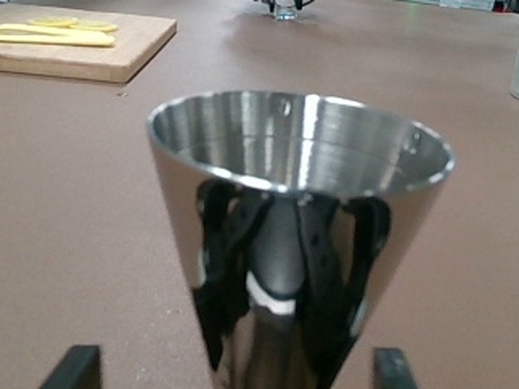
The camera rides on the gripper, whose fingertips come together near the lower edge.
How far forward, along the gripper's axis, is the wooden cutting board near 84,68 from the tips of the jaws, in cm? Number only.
40.7
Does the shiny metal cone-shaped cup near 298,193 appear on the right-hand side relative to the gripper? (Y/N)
Y.
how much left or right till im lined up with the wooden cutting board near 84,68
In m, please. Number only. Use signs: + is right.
-0.165
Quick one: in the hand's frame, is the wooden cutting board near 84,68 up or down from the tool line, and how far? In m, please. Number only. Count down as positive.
-0.088
